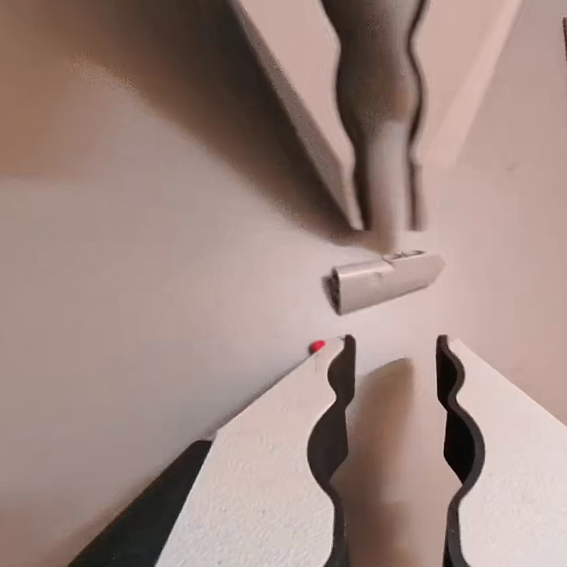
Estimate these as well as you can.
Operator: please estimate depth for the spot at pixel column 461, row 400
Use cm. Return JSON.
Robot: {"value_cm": 9.6}
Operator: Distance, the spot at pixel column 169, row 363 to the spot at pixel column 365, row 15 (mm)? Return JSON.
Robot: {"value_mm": 134}
